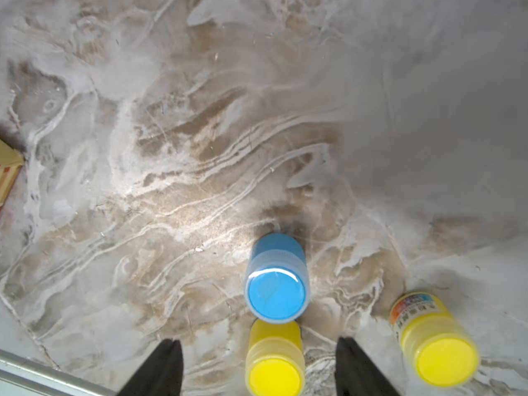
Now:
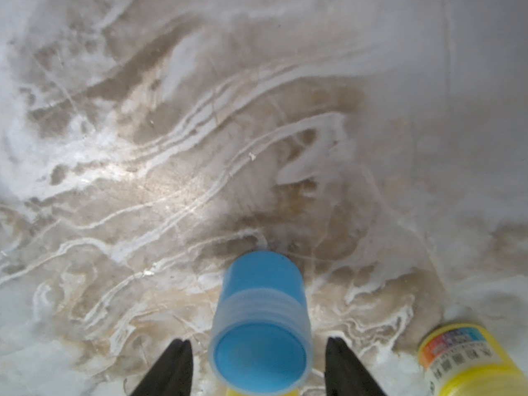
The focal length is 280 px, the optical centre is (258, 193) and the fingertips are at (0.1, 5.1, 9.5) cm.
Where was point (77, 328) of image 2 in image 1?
[142, 293]
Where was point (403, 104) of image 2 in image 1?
[364, 138]
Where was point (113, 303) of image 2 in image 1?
[171, 273]
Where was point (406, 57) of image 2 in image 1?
[364, 112]
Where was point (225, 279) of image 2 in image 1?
[251, 254]
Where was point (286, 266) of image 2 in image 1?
[293, 242]
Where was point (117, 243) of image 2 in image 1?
[180, 227]
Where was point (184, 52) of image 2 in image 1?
[234, 107]
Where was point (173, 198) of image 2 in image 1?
[220, 196]
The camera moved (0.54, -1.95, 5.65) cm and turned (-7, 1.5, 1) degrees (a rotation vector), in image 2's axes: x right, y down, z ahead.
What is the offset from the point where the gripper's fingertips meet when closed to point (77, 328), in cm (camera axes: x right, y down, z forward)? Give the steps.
In image 1: (142, 293)
Lens distortion: small
Corrected for the turn = (142, 293) rotated by (7, -1.5, -1) degrees = (139, 259)
Parallax in y = 259 − 328 = -69 px
Pixels from centre = 259 − 193 = 66 px
Depth = (focal length × move down − pixels from centre × move ahead) ÷ parallax = (280 × (-1.95) − 66 × 5.65) ÷ (-69) = (-546 − 372.9) ÷ (-69) = -918.9 ÷ (-69) = 13.3 cm
Right of the camera ≈ -8.6 cm
Down from the camera ≈ 6.0 cm
Offset = (right, down, depth) − fingertips = (-8.6, 6.0, 13.3) − (0.1, 5.1, 9.5) = (-8.7, 0.9, 3.8) cm
If I closed now, would that point be between the fingertips? no
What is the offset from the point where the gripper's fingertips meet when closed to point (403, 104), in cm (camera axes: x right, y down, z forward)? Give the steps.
In image 1: (364, 138)
Lens distortion: small
Corrected for the turn = (364, 138) rotated by (7, -1.5, -1) degrees = (358, 100)
Parallax in x = 358 − 403 = -45 px
Pixels from centre = 358 − 258 = 100 px
Depth = (focal length × move right − pixels from centre × move ahead) ÷ parallax = (280 × 0.54 − 100 × 5.65) ÷ (-45) = (151.2 − 565) ÷ (-45) = -413.8 ÷ (-45) = 9.2 cm
Right of the camera ≈ 4.8 cm
Down from the camera ≈ -2.7 cm
Offset = (right, down, depth) − fingertips = (4.8, -2.7, 9.2) − (0.1, 5.1, 9.5) = (4.7, -7.8, -0.3) cm
If I closed now, would that point be between the fingertips? no
